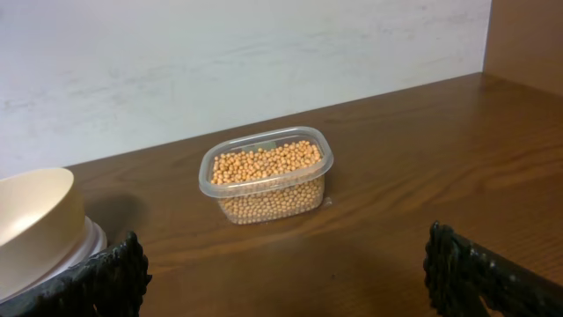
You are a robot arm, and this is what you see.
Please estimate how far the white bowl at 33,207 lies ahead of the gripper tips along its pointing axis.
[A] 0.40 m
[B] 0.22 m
B
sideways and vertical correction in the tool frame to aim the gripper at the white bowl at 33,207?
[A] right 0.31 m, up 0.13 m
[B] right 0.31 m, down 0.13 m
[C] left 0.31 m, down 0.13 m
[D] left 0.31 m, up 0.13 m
C
